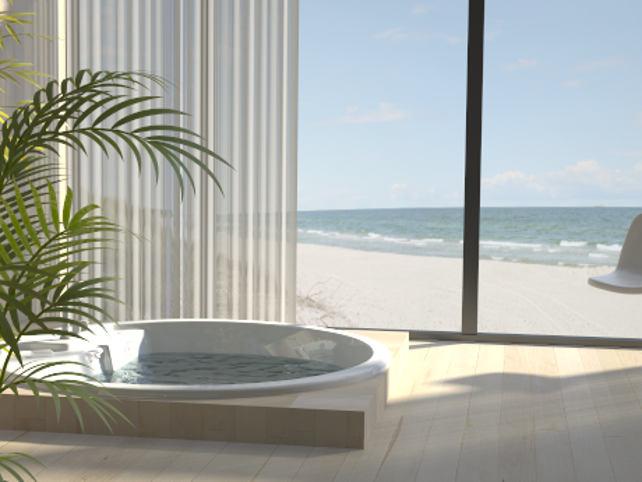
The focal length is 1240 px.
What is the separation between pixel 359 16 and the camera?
52.7 ft

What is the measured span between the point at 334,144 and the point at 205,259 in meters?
10.2

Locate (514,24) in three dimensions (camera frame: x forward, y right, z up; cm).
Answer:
(1601, 249, 279)

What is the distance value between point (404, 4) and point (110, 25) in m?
10.3

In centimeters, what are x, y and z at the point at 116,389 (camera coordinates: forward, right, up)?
(416, -69, -50)

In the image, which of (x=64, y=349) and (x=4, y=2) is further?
(x=4, y=2)

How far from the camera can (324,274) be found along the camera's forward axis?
16.3m

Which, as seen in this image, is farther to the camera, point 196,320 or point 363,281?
point 363,281

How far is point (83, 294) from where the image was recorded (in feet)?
9.16

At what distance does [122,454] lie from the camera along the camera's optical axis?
390 cm

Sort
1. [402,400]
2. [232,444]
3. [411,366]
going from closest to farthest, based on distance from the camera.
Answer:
[232,444] → [402,400] → [411,366]

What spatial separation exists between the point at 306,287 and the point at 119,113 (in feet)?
33.6

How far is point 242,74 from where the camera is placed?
240 inches

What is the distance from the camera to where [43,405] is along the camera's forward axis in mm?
4171

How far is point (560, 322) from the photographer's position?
16229mm

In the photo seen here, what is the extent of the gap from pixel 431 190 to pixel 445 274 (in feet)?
3.68

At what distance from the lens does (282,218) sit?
240 inches

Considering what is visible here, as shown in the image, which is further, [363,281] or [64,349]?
[363,281]

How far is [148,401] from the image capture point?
4.11m

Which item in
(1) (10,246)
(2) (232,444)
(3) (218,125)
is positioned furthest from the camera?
(3) (218,125)

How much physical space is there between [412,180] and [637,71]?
3.16 metres

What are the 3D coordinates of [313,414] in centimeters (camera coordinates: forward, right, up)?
(403, -3, -56)

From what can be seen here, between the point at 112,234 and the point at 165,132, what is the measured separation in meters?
0.60
